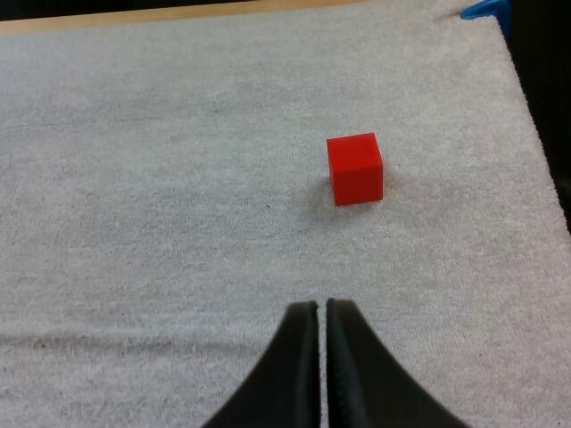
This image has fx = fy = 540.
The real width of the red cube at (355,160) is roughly 0.039 meters.
